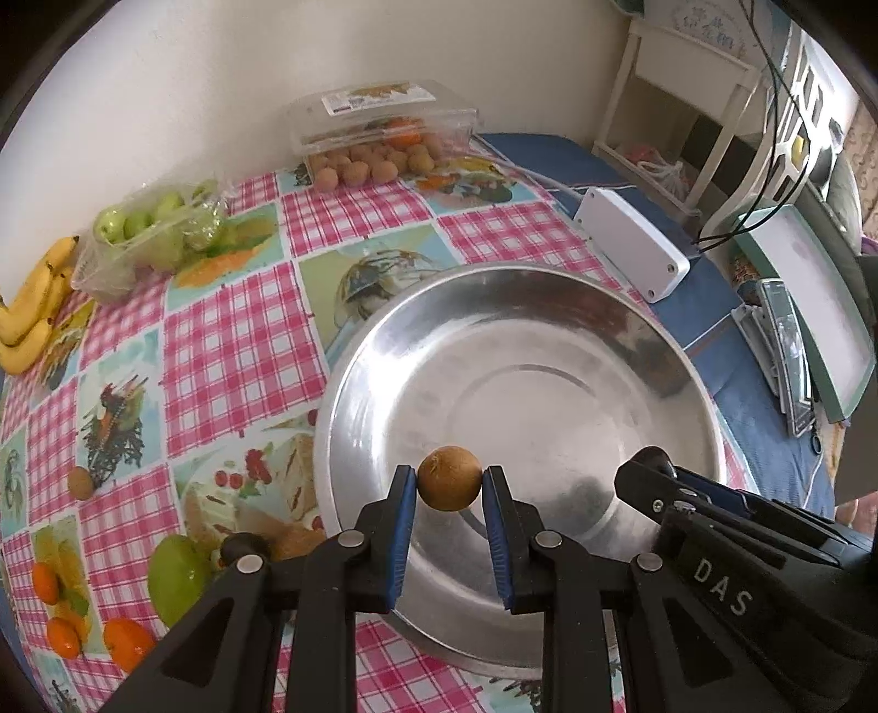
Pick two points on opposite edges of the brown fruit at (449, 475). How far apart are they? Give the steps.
Real size: about 2.4 cm
Edges: (449, 446), (449, 511)
Size in pixels = 511 - 446 = 65 px
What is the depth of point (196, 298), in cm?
21.1
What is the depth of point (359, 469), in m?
0.156
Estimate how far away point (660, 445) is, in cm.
18.6
